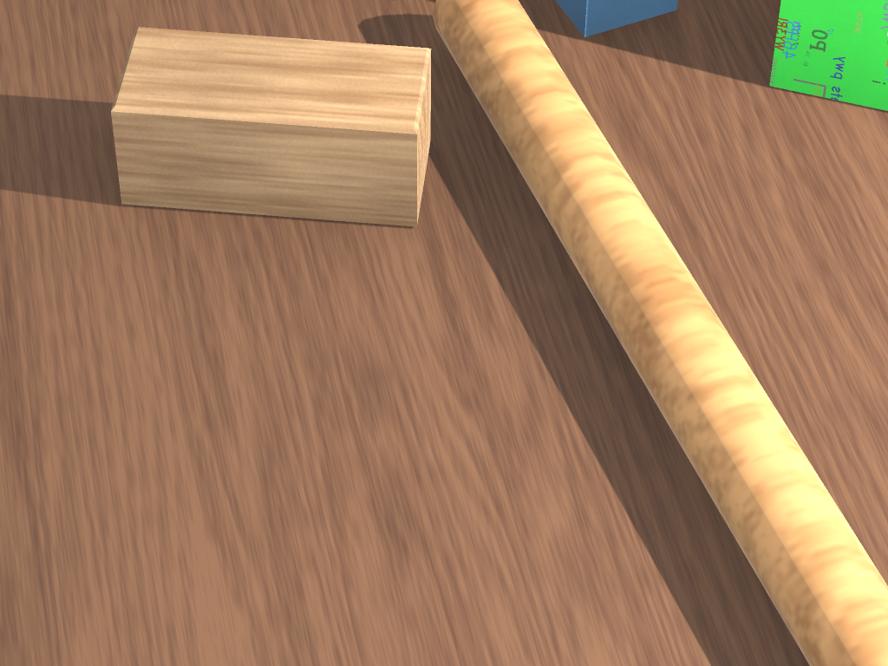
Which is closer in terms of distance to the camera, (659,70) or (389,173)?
(389,173)

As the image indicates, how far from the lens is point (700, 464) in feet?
1.986

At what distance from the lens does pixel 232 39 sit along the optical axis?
2.240ft

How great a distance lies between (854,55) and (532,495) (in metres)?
0.179

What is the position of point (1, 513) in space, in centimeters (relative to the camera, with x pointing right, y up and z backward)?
(-11.0, -4.5, -61.1)

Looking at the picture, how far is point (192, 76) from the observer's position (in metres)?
0.672

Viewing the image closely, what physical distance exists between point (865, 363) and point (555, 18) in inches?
6.38

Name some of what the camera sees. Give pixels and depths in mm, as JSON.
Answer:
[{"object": "block", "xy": [273, 126], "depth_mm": 661}]

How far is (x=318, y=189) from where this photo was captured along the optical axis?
67.6cm

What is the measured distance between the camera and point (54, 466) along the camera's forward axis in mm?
622

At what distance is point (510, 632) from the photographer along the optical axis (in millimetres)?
587

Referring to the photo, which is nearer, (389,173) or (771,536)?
(771,536)

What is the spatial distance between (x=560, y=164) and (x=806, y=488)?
128 millimetres

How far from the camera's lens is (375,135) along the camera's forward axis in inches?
25.97

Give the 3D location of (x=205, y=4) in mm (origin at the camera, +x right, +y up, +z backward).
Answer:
(-72, 100, -751)

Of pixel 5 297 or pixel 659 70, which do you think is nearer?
pixel 5 297

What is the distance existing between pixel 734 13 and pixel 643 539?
0.209 metres

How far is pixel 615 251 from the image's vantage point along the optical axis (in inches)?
25.34
